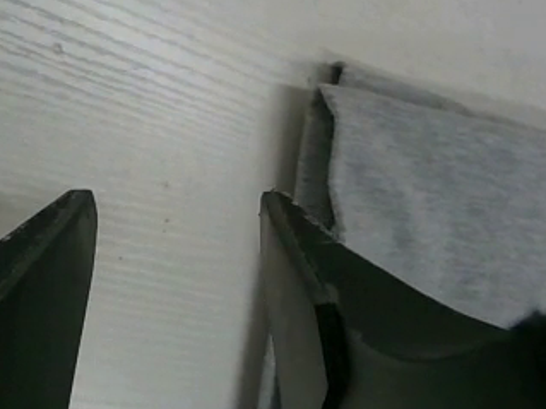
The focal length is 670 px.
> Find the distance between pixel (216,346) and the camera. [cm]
Depth: 21.6 cm.
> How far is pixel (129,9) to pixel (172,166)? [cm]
Roughly 4.7 cm.
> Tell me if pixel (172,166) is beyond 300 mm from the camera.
Nope
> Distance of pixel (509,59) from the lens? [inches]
Estimated at 11.7 in.
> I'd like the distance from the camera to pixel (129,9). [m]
Its depth is about 0.177 m.
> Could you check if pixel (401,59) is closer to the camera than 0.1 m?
Nope
